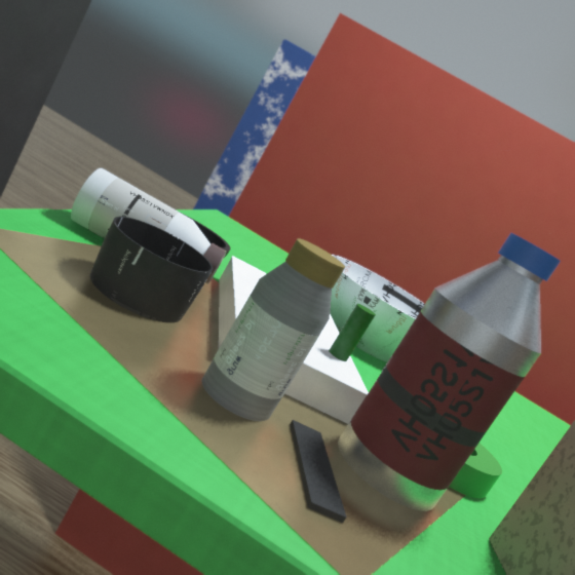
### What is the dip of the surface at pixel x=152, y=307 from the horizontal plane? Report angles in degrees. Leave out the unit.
85

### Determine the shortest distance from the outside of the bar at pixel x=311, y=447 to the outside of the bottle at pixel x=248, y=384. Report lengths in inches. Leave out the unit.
0.5

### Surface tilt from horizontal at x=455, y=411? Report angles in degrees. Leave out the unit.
90

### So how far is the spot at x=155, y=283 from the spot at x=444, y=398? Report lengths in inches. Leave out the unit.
7.1

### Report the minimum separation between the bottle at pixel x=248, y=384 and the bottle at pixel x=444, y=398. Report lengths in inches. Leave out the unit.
1.8

